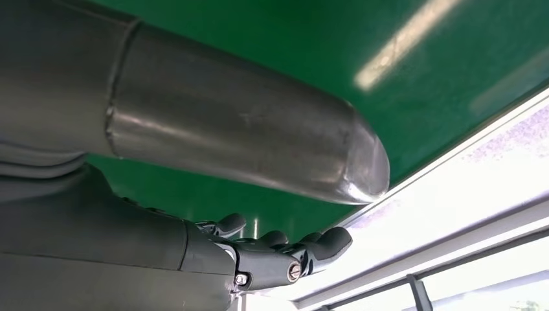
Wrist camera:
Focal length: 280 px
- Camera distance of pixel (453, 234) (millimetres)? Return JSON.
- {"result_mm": 2235}
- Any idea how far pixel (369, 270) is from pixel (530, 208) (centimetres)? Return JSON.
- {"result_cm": 139.0}
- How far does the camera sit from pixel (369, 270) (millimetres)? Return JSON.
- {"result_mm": 2742}
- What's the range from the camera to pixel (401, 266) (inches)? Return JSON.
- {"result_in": 99.7}
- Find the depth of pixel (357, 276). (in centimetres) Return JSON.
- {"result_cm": 283.6}
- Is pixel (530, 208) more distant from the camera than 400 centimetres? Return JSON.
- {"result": false}
